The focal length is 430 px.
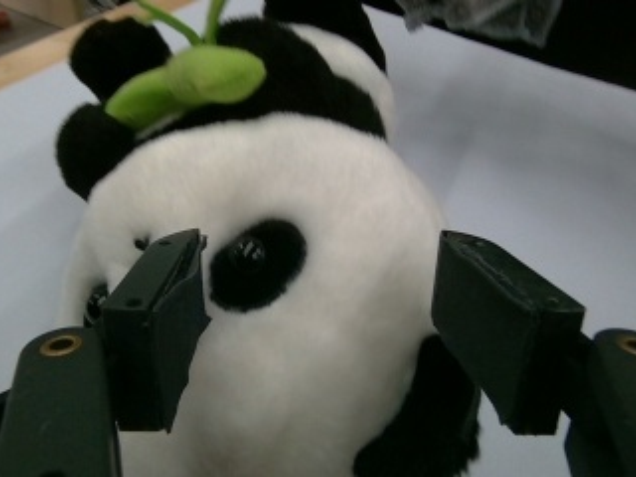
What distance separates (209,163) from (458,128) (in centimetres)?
29.1

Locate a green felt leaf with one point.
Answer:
(183,84)

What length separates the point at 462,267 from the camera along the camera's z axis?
8.9cm

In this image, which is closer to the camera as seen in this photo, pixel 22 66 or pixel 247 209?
pixel 247 209

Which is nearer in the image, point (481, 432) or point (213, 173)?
point (213, 173)

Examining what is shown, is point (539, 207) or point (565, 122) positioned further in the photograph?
point (565, 122)

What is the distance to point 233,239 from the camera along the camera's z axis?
13.8cm

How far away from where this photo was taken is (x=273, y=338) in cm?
13.2

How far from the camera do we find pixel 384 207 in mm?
147

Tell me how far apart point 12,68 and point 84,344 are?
0.418 metres

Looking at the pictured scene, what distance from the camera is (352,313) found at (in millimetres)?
138

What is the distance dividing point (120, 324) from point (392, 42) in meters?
0.474

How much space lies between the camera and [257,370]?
0.127 meters

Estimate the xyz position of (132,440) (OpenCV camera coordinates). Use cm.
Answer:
(-4.7, 5.2, 10.6)

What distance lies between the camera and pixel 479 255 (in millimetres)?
88

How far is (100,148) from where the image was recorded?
0.544 feet

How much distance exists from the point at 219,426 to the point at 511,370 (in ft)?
0.279

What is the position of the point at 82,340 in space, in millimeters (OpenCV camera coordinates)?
(-38, 17, 67)
